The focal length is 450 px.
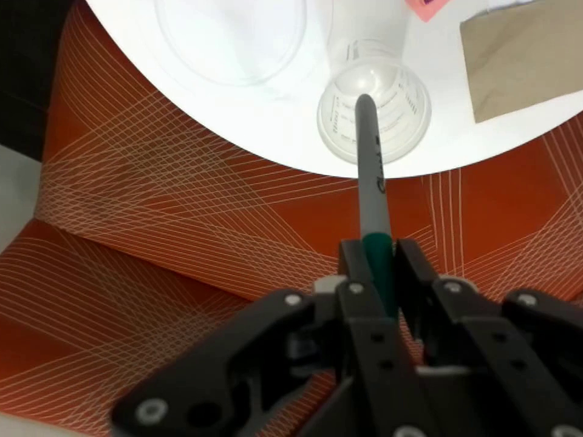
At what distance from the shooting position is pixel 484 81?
0.459m

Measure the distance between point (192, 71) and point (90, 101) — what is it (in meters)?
0.399

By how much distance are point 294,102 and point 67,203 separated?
0.629 meters

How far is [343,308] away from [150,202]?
83.0 cm

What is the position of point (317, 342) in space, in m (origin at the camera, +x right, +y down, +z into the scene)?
(0.007, 0.034, 0.121)

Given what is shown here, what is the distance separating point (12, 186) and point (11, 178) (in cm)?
3.1

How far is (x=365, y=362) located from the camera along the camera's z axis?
8.9 centimetres

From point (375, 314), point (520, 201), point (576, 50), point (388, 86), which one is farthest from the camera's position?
point (520, 201)

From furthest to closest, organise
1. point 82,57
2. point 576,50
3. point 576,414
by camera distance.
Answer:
point 82,57, point 576,50, point 576,414

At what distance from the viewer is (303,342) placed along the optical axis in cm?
11.9

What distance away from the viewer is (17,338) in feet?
2.615

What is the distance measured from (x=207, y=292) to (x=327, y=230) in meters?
0.316

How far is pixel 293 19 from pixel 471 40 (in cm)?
17.5

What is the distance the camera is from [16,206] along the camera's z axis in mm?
1112

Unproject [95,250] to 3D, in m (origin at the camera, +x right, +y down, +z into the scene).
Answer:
(-0.412, 0.067, 0.943)

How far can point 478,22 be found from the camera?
425 millimetres

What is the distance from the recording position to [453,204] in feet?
2.874

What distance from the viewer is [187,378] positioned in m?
0.092

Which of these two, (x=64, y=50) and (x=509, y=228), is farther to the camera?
(x=509, y=228)

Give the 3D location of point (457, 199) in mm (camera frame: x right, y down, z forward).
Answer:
(325, -37, 870)

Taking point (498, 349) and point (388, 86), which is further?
point (388, 86)

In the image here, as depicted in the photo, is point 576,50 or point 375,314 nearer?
point 375,314

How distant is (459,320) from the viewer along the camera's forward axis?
10.5 cm
